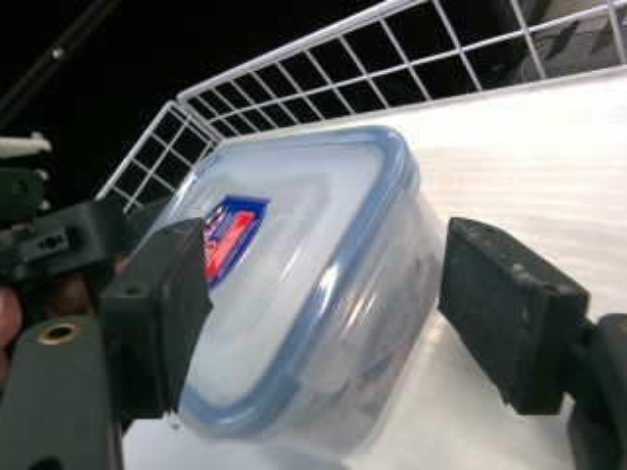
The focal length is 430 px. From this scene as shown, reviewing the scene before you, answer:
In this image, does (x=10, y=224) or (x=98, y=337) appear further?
(x=10, y=224)

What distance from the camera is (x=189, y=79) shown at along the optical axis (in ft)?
3.82

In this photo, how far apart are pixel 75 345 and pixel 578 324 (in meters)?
0.08

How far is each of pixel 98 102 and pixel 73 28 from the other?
17.7 centimetres

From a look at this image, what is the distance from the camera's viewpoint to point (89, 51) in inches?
40.59

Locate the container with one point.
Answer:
(308, 243)

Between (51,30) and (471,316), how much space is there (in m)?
1.23

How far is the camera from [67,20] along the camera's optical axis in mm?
1009

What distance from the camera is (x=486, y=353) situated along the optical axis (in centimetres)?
8.6

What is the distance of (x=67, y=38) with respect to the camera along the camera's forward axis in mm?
999

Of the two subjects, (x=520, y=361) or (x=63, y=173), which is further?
(x=63, y=173)

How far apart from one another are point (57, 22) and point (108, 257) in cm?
112.0

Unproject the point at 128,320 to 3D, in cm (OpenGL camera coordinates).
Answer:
(-3.1, -1.4, -6.9)

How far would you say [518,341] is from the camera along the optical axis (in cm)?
7.5

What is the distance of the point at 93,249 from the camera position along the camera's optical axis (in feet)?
0.54

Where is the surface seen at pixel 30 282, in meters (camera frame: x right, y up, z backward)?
(-0.125, -0.021, -0.182)

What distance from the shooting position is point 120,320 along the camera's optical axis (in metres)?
0.07

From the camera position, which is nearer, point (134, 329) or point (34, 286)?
point (134, 329)
